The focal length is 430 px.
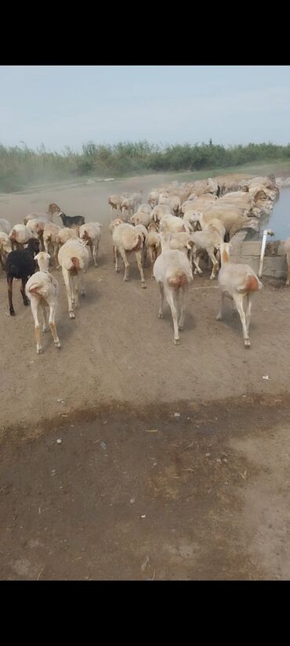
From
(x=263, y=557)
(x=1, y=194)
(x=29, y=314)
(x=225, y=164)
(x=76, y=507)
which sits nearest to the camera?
(x=263, y=557)

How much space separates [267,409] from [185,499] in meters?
2.12

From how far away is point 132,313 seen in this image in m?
9.68

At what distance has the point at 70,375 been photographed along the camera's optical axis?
24.1 ft

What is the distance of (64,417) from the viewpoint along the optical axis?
20.6 ft

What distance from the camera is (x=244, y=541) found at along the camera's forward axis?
421 centimetres

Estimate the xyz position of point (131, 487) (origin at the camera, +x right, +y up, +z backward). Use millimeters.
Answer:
(-159, -1907, -4965)

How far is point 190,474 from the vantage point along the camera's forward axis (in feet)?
16.6

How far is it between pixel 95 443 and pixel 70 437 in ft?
1.27

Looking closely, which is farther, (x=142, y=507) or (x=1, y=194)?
(x=1, y=194)

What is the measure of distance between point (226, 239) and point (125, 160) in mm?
30013

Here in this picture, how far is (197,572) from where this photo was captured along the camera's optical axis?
3.89 meters

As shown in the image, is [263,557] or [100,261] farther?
[100,261]

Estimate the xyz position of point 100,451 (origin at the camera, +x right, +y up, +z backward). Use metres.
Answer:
(-0.58, -1.67, -5.58)

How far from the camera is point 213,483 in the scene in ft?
16.2

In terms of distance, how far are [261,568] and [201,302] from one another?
6.77 m

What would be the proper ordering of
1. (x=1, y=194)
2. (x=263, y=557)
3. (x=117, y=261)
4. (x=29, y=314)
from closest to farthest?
(x=263, y=557)
(x=29, y=314)
(x=117, y=261)
(x=1, y=194)

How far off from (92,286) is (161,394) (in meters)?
5.36

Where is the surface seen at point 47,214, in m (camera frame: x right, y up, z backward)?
(-3.72, 4.13, -16.34)

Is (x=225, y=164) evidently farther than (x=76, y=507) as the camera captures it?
Yes

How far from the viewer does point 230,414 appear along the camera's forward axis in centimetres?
616

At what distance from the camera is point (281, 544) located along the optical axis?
415 cm

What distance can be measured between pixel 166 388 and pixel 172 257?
298 centimetres
